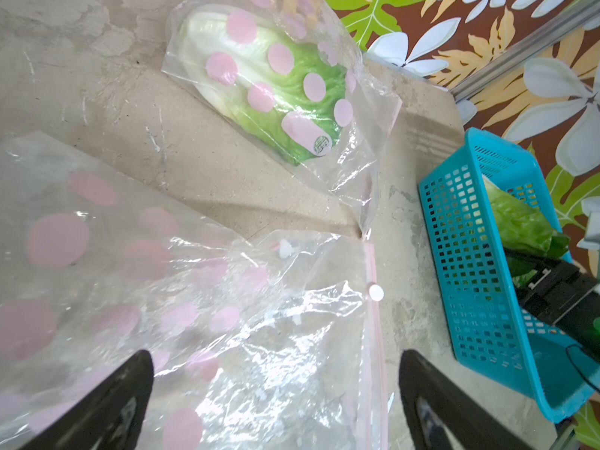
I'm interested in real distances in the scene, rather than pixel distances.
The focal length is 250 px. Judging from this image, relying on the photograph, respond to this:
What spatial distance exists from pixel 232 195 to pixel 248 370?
16.4 centimetres

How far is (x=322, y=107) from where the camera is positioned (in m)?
0.260

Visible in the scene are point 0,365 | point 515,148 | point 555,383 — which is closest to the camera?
point 0,365

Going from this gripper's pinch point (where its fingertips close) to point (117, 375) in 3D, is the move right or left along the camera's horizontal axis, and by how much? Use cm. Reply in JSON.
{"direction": "left", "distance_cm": 4.9}

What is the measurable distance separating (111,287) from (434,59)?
71.9 cm

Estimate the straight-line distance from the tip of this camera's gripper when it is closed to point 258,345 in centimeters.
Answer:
16.6

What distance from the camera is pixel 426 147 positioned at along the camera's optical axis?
0.520m

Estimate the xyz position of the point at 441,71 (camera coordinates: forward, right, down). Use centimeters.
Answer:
(63.1, 33.6, -34.5)

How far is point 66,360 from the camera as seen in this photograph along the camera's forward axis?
0.167m

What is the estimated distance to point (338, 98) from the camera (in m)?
0.267

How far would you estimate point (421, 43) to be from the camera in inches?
21.21

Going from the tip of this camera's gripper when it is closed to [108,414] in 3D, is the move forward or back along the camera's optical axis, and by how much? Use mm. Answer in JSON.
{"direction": "back", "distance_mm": 29}

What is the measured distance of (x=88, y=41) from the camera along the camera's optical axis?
0.223 meters

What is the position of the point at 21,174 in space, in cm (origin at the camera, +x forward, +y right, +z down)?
(17.5, -21.3, -3.6)

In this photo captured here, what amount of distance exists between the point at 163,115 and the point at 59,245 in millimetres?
145

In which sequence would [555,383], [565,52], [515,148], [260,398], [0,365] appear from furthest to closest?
[565,52] → [515,148] → [555,383] → [260,398] → [0,365]

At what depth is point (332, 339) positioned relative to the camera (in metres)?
0.294

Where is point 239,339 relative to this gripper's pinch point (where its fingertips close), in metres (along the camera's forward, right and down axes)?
(0.142, -0.051, 0.053)

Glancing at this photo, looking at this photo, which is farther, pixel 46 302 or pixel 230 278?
pixel 230 278

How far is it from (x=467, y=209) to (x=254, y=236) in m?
0.303

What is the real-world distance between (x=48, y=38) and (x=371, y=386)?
0.467m

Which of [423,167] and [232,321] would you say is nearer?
[232,321]

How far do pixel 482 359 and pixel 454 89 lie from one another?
0.633 metres

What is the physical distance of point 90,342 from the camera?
0.580 feet

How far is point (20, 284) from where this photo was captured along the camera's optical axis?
0.162 m

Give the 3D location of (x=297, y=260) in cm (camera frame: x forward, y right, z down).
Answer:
(29.4, -0.4, 3.8)
